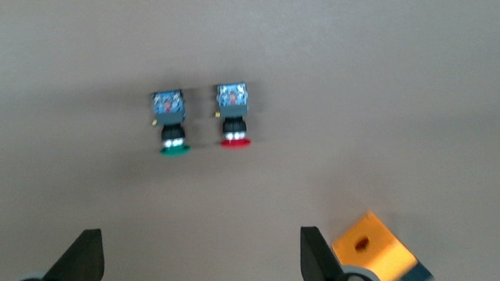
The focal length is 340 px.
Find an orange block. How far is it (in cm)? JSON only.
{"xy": [370, 246], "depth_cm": 39.9}
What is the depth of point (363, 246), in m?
0.407
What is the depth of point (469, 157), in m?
0.432
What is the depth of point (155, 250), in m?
0.457
